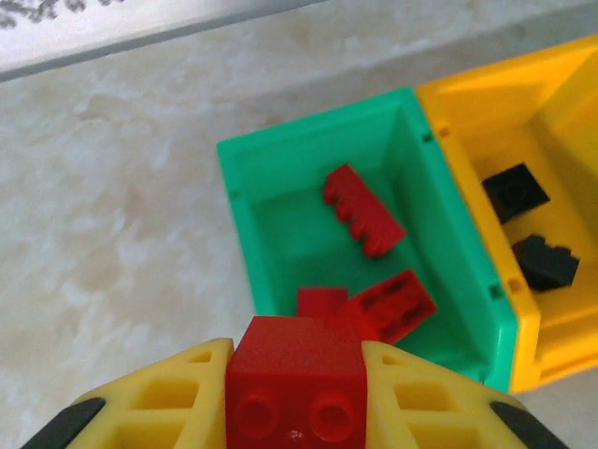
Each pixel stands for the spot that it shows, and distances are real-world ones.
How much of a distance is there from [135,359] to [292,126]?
19.2cm

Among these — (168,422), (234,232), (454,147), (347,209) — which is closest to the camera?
(168,422)

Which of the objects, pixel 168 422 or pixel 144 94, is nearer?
pixel 168 422

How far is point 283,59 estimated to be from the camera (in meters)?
0.32

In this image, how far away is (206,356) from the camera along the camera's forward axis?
80 millimetres

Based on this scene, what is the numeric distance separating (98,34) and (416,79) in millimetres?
284

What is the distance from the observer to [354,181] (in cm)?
24.8

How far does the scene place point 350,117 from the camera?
21.2 cm

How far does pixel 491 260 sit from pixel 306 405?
0.15m

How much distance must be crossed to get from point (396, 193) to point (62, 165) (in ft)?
0.90

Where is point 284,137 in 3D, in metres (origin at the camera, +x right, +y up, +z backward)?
(-0.005, 0.051, -0.211)

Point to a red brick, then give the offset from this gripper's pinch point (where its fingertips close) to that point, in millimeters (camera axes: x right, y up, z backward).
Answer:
[294, 375], offset (0, 8, 28)

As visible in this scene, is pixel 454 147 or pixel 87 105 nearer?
pixel 454 147

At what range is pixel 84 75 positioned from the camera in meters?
0.33

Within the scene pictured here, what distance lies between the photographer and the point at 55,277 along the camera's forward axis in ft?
0.91

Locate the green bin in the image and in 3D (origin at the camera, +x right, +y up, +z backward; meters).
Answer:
(318, 140), at (0.015, 0.052, -0.223)

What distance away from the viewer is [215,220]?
0.927 feet

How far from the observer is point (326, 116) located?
21.3cm

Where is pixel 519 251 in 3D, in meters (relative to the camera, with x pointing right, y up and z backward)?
(0.143, -0.015, -0.230)
